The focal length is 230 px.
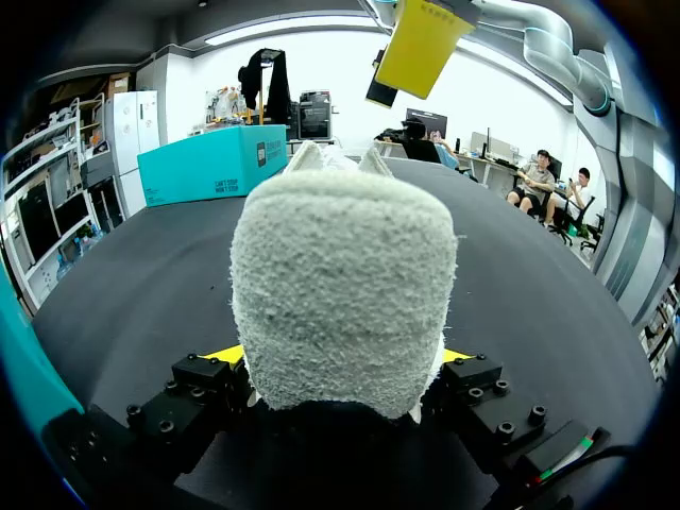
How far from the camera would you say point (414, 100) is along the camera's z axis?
2.368 metres

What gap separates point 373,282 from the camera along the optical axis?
0.047 meters

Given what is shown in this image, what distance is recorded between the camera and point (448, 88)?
220.8 cm

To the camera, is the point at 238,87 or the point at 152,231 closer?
the point at 152,231

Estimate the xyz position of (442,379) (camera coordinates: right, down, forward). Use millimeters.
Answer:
(40, 45, 70)

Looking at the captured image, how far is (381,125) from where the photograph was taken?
260.1 centimetres

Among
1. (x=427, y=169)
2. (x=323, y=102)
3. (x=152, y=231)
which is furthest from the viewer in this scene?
(x=323, y=102)

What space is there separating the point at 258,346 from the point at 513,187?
137.96 inches

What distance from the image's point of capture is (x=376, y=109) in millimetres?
2482

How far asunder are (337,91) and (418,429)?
3247 millimetres

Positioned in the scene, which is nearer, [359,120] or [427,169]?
[427,169]

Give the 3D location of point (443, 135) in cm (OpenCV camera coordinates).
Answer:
(143.8, -170.2, 246.8)

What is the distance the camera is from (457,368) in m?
0.065

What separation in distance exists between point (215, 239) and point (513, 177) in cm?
352.3

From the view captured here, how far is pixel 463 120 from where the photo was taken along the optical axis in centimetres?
245.4

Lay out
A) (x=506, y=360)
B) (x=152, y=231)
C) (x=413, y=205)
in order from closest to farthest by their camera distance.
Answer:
(x=413, y=205), (x=506, y=360), (x=152, y=231)

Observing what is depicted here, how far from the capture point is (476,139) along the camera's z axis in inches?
98.93

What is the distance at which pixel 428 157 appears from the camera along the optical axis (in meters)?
1.680

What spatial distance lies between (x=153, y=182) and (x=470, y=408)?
0.604 meters

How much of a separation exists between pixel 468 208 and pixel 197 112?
12.700ft

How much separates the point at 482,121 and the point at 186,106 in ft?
14.900

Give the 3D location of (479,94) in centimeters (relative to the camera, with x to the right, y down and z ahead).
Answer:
(214.2, -251.7, 216.3)
